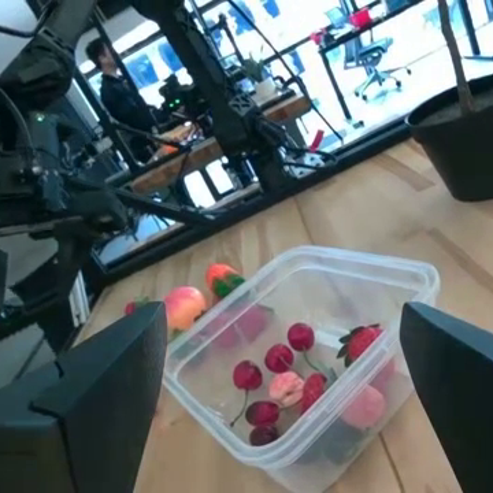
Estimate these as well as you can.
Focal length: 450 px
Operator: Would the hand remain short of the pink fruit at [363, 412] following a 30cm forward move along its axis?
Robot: no
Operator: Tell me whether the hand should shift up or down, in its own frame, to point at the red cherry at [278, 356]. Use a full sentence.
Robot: To aim directly at the red cherry at [278, 356], the end effector must shift, in its own frame, down.
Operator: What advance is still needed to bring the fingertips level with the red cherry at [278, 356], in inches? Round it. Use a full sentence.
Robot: Depth-wise, along the approach, the red cherry at [278, 356] lies in front of the fingers by 8in.
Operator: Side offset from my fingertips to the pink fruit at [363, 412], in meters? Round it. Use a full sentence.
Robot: The lateral offset of the pink fruit at [363, 412] from the gripper fingertips is 0.05m to the right.
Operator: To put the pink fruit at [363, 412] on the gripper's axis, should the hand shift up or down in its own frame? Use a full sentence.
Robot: To aim directly at the pink fruit at [363, 412], the end effector must shift, in its own frame, down.
